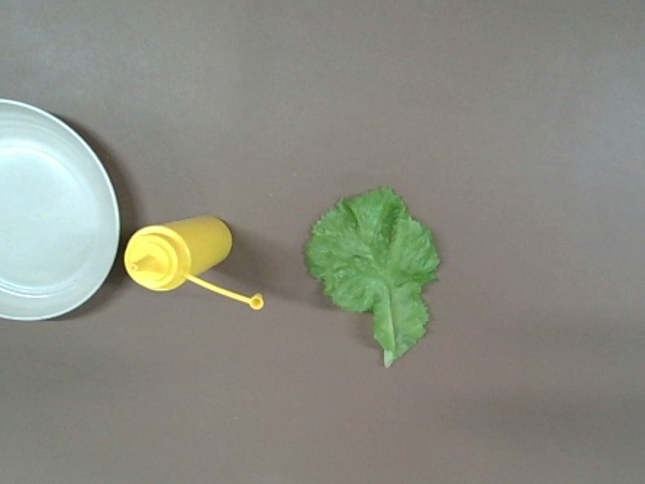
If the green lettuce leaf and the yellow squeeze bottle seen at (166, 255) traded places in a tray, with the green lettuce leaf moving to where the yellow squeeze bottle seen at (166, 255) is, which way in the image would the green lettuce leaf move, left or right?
left
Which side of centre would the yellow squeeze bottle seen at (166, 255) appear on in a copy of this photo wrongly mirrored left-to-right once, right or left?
right
